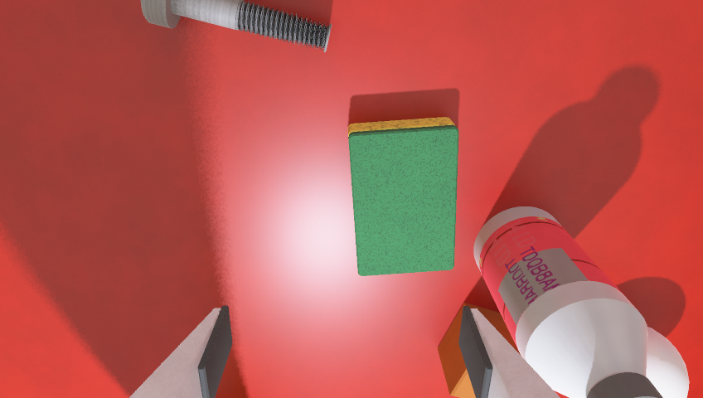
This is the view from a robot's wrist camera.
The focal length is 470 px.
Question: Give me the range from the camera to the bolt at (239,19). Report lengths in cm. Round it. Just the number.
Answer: 24

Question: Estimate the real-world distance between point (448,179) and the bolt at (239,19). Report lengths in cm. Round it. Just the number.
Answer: 15

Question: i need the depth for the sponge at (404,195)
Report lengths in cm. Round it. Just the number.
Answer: 28

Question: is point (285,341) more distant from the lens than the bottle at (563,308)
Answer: yes

